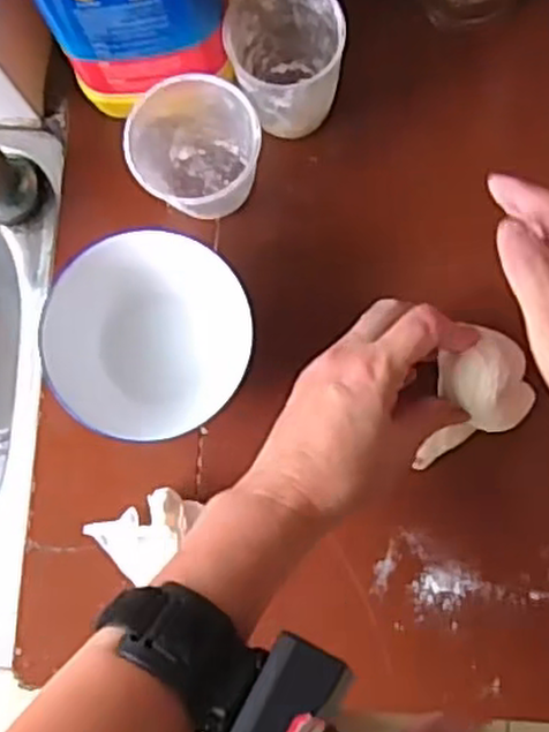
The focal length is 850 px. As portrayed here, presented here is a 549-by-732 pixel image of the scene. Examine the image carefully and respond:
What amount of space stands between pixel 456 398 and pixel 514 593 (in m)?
0.118

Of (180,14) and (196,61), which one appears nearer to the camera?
(180,14)

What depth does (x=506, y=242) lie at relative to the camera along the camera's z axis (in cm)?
38.8

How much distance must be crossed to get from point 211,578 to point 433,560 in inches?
6.58

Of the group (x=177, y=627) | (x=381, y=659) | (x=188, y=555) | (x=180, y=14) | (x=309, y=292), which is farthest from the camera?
(x=309, y=292)

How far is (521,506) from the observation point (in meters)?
0.469

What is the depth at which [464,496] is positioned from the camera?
0.469 metres

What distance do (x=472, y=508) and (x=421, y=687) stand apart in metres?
0.101

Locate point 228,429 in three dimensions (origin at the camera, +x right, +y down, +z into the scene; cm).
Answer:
(-2.6, 3.7, 49.0)

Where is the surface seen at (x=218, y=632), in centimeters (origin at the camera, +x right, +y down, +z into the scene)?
(-2.2, 10.7, 33.9)

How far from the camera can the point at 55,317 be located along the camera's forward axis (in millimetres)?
450

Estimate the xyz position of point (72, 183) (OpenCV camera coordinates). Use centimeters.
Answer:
(-12.2, -11.0, 52.2)

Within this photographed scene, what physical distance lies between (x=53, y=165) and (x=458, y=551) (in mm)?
338

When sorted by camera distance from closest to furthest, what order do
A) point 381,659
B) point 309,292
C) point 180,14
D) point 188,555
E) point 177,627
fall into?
point 177,627, point 188,555, point 180,14, point 381,659, point 309,292

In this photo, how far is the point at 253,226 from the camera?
1.679ft

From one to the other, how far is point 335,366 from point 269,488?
70 millimetres

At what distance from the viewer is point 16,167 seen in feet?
1.723

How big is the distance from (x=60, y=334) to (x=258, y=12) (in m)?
0.206

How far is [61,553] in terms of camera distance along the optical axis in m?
0.483

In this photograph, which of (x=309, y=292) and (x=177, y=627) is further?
(x=309, y=292)

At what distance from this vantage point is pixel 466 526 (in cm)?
46.8

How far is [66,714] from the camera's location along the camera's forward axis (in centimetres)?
30.9

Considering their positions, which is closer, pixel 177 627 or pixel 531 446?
pixel 177 627
